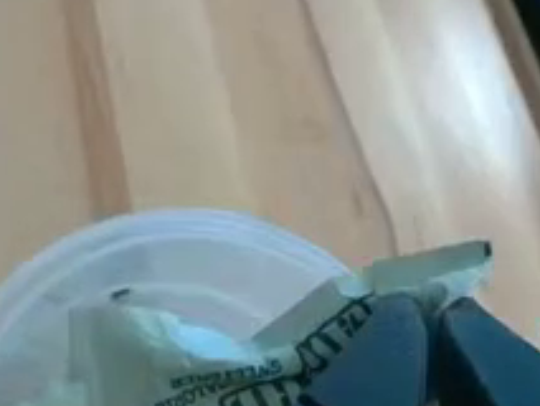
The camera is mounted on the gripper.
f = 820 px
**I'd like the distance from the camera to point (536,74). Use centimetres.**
I'd say 40.7 centimetres.

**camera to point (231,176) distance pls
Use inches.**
11.7 inches, roughly.

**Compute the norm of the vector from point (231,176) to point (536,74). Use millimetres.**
193 millimetres

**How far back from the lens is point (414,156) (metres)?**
That's 0.341 metres.

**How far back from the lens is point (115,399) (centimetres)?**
Looks like 13.7 centimetres.

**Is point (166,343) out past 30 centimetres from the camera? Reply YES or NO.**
NO.

